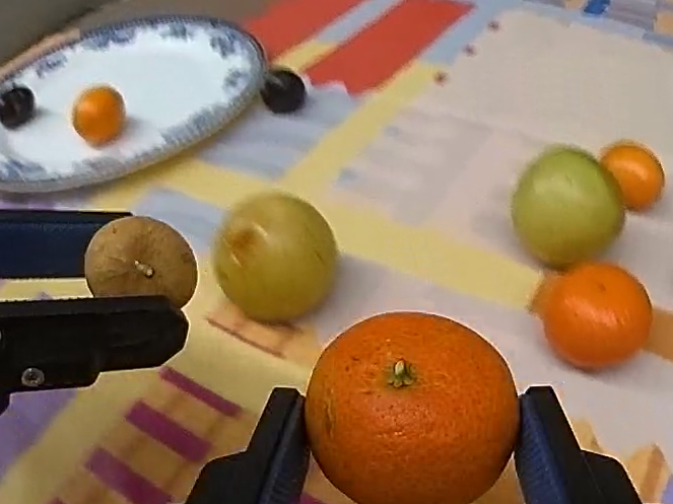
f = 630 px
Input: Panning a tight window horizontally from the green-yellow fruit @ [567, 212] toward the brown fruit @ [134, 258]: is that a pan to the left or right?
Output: left
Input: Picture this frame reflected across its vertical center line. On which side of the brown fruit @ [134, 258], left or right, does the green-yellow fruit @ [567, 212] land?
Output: left
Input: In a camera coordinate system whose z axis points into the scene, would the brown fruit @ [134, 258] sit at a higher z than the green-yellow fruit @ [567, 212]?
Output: no
